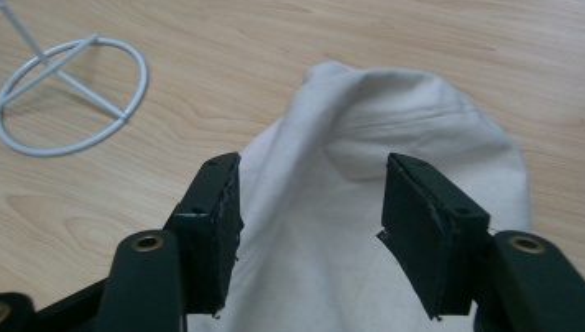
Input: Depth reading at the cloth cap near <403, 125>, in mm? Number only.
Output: 197
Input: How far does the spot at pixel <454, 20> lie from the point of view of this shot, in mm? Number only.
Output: 345
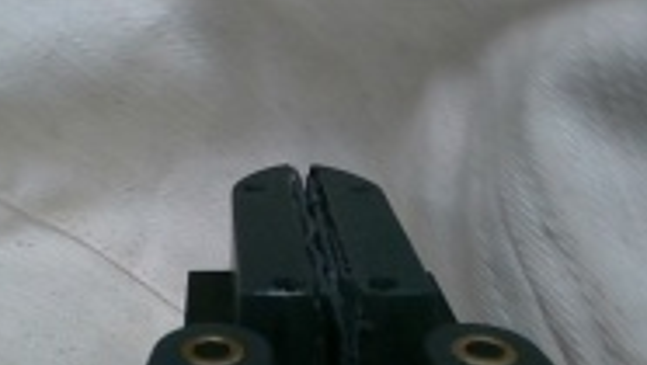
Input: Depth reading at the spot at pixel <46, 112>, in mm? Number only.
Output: 161
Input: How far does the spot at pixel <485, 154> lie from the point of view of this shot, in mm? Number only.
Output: 132
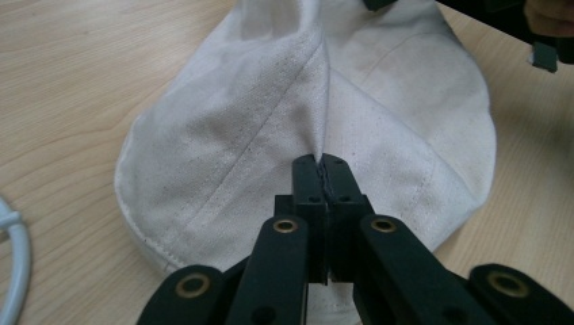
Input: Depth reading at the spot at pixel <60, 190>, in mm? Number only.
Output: 148
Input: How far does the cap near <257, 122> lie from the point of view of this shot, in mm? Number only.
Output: 118
